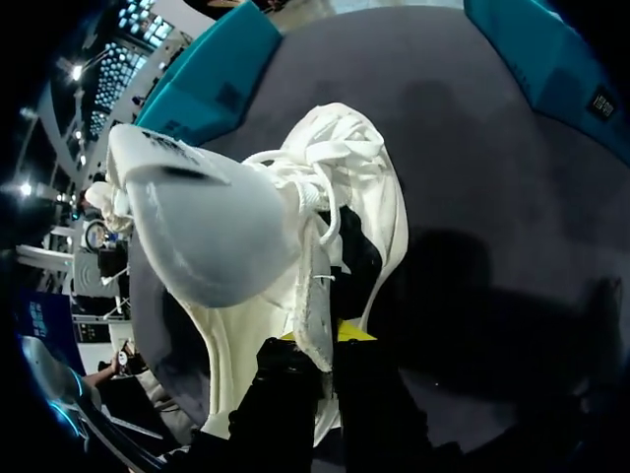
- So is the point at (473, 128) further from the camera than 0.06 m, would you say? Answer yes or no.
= Yes
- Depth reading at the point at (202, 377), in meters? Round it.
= 0.25
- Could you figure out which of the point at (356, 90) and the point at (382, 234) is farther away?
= point at (356, 90)
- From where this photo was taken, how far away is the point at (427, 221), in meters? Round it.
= 0.15
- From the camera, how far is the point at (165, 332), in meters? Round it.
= 0.31
